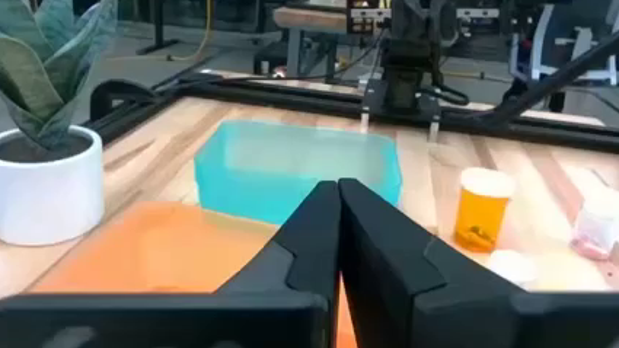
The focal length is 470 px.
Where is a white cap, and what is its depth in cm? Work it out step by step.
Location: (488, 184)
Edge pixels: (460, 178), (514, 187)
Size in the image = sqrt((514 - 460)^2 + (187 - 178)^2) = 55 px
Real size ≈ 4.6 cm
Depth = focal length * real size / size in the image = 470 * 4.6 / 55 = 39.3 cm
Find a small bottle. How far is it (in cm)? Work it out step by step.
Location: (599, 222)
Edge pixels: (587, 256), (609, 190)
Size in the image = sqrt((609 - 587)^2 + (256 - 190)^2) = 70 px
Real size ≈ 6.5 cm
Depth = focal length * real size / size in the image = 470 * 6.5 / 70 = 43.6 cm
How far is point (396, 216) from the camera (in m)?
0.084
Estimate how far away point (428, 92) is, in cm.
76.8
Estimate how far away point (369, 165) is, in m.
0.518
